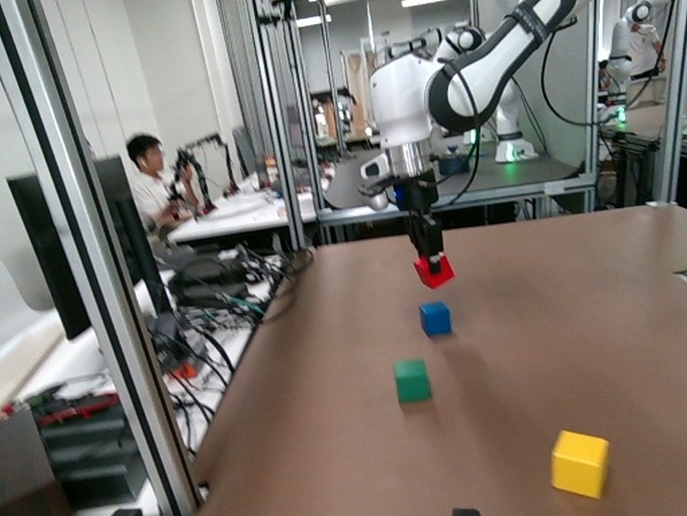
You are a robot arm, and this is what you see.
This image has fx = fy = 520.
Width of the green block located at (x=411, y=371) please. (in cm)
5.0 cm
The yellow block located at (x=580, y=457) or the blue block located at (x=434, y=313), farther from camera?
the blue block
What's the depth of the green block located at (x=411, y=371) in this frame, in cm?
81.2 cm
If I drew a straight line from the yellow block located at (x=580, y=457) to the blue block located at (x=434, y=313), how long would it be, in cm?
46.2 cm
